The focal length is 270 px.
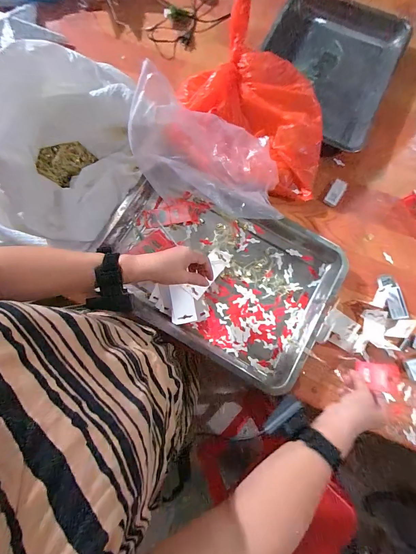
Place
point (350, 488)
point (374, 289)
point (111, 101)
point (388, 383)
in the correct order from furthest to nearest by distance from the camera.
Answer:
1. point (350, 488)
2. point (374, 289)
3. point (111, 101)
4. point (388, 383)

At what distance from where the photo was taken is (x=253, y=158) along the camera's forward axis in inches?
23.74

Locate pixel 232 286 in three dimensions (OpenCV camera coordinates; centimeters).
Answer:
(5.3, 2.2, 60.2)

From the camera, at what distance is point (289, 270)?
61.5 cm

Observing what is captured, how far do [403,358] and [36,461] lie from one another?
2.163 ft

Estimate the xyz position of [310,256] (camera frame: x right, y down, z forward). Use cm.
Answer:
(23.5, -4.7, 62.3)

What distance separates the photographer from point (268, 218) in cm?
59.5

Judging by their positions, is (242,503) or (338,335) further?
(338,335)

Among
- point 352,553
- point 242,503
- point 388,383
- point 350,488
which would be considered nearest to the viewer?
point 242,503

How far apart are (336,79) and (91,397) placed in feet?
3.083

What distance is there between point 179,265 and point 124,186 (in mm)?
260

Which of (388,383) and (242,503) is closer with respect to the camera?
(242,503)

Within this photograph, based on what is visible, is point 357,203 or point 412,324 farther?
point 357,203

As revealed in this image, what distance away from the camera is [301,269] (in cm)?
62.1

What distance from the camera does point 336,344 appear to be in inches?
22.79

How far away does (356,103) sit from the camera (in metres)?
0.723

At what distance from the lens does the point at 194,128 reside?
1.796 feet

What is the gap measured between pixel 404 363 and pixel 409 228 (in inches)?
12.15

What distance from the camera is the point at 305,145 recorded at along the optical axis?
0.597 m

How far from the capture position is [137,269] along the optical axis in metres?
0.418

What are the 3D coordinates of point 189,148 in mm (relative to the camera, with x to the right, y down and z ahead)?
(-40, -280, 591)

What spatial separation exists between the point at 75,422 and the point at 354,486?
4.783 feet

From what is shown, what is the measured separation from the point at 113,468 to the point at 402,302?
62.9cm
